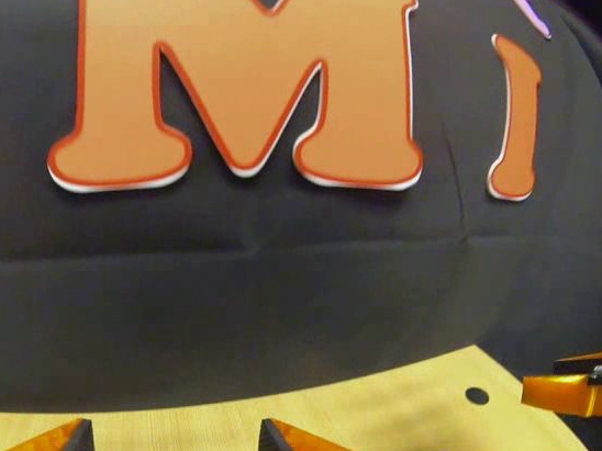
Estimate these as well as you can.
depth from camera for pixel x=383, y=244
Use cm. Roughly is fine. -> 45 cm.
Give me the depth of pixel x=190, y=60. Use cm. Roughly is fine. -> 27 cm.
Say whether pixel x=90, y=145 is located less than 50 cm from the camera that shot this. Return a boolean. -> True
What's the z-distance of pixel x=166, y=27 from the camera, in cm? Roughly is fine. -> 25 cm.
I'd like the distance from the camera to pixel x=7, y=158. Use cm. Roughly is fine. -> 23 cm.
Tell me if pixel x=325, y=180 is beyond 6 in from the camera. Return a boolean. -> True
